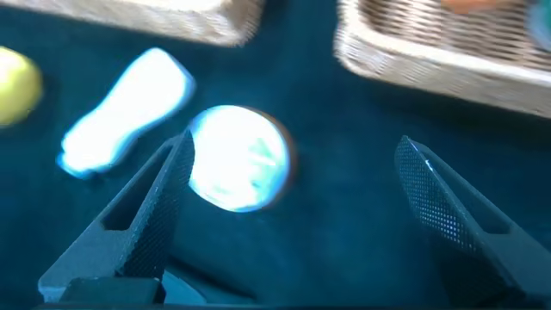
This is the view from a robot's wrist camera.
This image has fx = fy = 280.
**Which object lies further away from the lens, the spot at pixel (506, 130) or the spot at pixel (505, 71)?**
The spot at pixel (506, 130).

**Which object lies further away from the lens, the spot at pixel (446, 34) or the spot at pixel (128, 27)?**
The spot at pixel (128, 27).

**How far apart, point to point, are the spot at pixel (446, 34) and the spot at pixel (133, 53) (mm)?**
279 millimetres.

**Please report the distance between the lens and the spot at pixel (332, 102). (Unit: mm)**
241 millimetres.

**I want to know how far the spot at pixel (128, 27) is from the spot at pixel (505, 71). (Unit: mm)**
306 millimetres.

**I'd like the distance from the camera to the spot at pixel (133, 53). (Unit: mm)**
271 millimetres.

